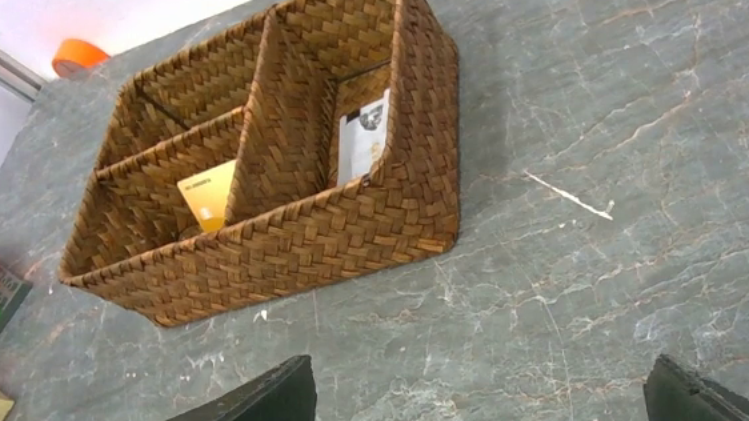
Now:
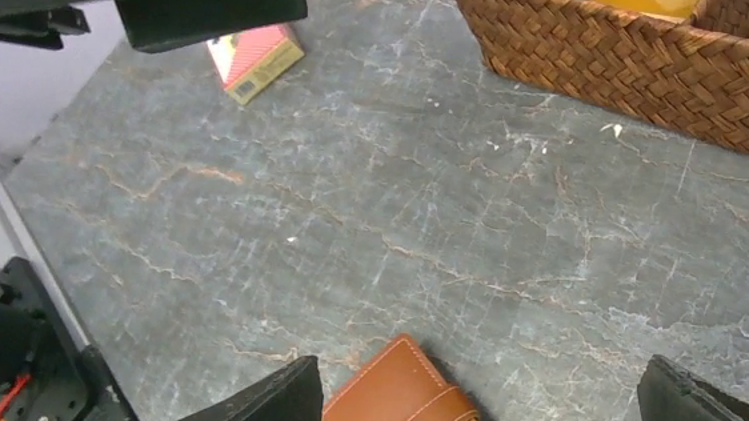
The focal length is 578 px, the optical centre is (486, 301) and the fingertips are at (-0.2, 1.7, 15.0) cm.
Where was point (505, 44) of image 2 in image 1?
[151, 303]
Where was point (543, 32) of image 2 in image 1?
[161, 281]
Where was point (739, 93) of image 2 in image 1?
[290, 247]
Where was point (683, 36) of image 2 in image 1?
[225, 235]
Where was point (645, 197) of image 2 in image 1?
[299, 346]
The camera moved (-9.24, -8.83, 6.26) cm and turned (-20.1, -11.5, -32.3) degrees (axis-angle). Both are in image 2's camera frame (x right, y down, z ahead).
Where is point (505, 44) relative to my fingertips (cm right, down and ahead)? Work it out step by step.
Match in image 1: (151, 303)
Lens distortion: small
Corrected for the turn = (151, 303) rotated by (20.1, 11.5, 32.3) degrees = (366, -47)
Parallax in x = 366 - 505 = -139 px
Pixels from centre = 366 - 486 = -120 px
Depth = (focal length × move right - pixels from centre × move ahead) / parallax = (578 × (-9.24) - (-120) × 6.26) / (-139) = (-5340.72 - (-751.2)) / (-139) = -4589.52 / (-139) = 33.0 cm
Right of the camera = (x - centre x) × depth / focal length = (505 - 486) × 33.0 / 578 = 1.1 cm
Down from the camera = (y - centre y) × depth / focal length = (44 - 301) × 33.0 / 578 = -14.7 cm
Offset = (right, down, depth) - fingertips = (1.1, -14.7, 33.0) - (-0.2, 1.7, 15.0) = (1.3, -16.4, 18.0) cm
Between the fingers? no
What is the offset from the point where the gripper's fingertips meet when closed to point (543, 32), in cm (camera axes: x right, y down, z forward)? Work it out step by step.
Match in image 1: (161, 281)
Lens distortion: small
Corrected for the turn = (161, 281) rotated by (20.1, 11.5, 32.3) degrees = (384, -65)
Parallax in x = 384 - 543 = -159 px
Pixels from centre = 384 - 486 = -102 px
Depth = (focal length × move right - pixels from centre × move ahead) / parallax = (578 × (-9.24) - (-102) × 6.26) / (-159) = (-5340.72 - (-638.52)) / (-159) = -4702.2 / (-159) = 29.6 cm
Right of the camera = (x - centre x) × depth / focal length = (543 - 486) × 29.6 / 578 = 2.9 cm
Down from the camera = (y - centre y) × depth / focal length = (32 - 301) × 29.6 / 578 = -13.8 cm
Offset = (right, down, depth) - fingertips = (2.9, -13.8, 29.6) - (-0.2, 1.7, 15.0) = (3.1, -15.5, 14.6) cm
Between the fingers? no
